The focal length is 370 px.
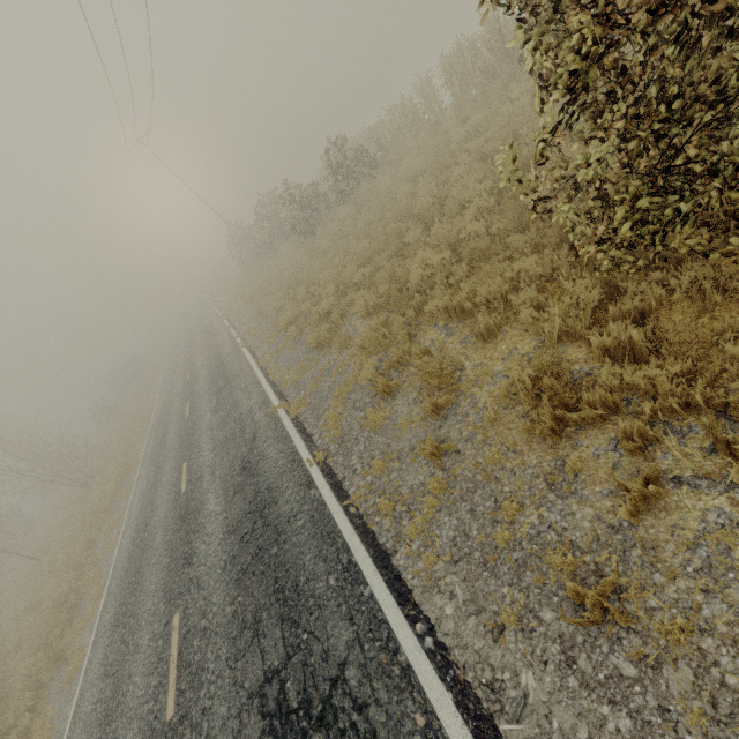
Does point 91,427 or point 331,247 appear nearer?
point 331,247

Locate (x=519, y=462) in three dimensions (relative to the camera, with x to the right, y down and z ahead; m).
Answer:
(1.65, 1.02, 4.07)

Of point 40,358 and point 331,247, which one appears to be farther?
point 40,358

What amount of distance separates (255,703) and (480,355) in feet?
17.3

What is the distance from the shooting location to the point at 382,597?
162 inches

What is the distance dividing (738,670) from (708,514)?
950mm

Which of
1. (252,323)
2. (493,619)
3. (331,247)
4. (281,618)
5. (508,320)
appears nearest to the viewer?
(493,619)

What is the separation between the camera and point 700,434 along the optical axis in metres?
3.10

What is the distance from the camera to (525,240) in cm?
627

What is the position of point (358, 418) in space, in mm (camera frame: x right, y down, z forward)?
(-203, 910, 6852)

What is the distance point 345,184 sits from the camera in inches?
744

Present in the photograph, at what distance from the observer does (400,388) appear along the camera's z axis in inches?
255

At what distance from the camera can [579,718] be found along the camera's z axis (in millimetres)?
2619

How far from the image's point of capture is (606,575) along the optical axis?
2.98 meters

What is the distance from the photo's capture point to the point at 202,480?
32.1 ft

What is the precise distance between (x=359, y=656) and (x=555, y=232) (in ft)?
19.5

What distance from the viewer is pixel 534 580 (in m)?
3.21

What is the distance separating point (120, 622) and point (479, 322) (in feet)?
33.0

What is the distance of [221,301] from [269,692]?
3308 cm

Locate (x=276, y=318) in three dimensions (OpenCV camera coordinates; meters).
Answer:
(-3.91, -2.16, 15.54)

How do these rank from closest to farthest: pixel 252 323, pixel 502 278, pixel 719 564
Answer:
pixel 719 564
pixel 502 278
pixel 252 323
